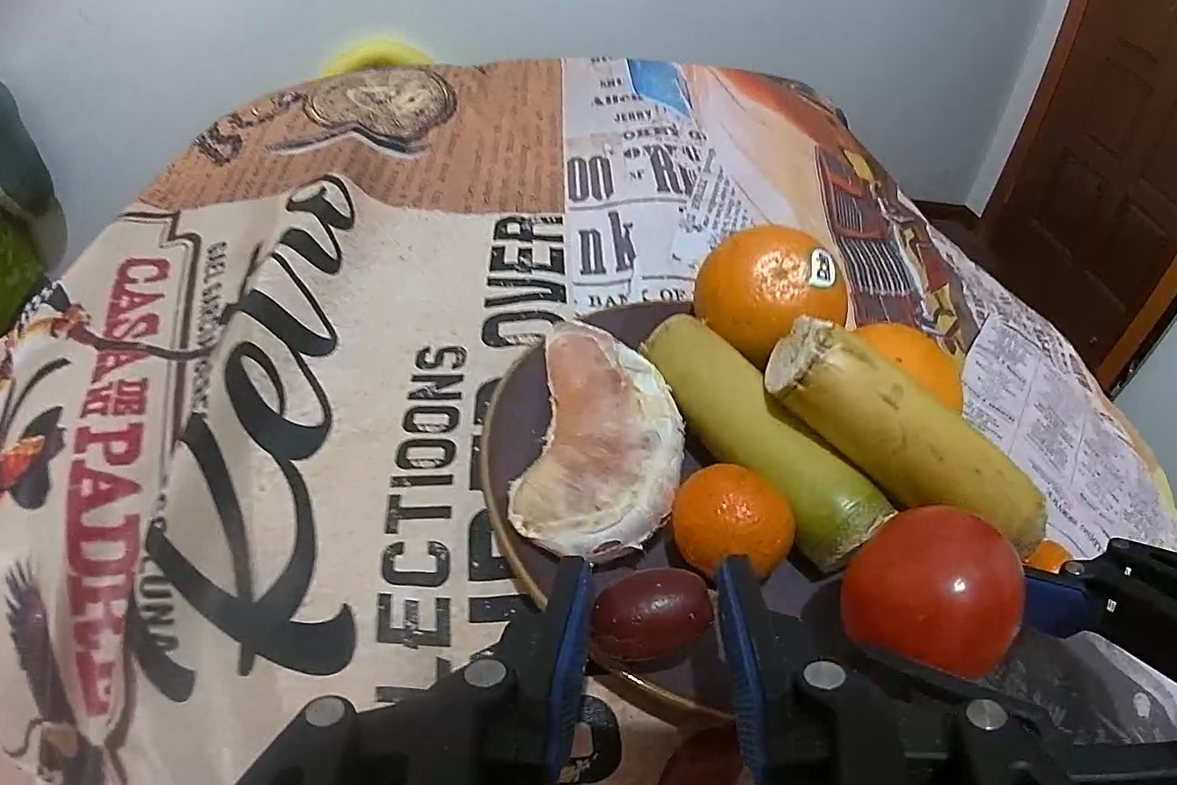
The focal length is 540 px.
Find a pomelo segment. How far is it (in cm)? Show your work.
Pixel: (597, 450)
Opposite edges: (545, 433), (681, 463)
Size in the image = √((681 − 545)² + (463 − 433)²) = 139 px
Actual size ≈ 4.5 cm
Distance = focal length × actual size ÷ size in the image = 540 × 4.5 ÷ 139 = 17.5 cm
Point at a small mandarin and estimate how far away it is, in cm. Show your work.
Pixel: (734, 517)
Opposite edges: (670, 521), (795, 521)
Size in the image = 795 − 670 = 125 px
Actual size ≈ 3.7 cm
Distance = focal length × actual size ÷ size in the image = 540 × 3.7 ÷ 125 = 16.0 cm
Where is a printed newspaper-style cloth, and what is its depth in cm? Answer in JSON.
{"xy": [310, 393], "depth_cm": 19.3}
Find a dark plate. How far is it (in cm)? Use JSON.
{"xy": [506, 429], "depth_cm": 17.3}
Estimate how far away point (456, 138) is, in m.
0.34
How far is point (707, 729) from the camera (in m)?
0.14
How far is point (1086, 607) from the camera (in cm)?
11.3
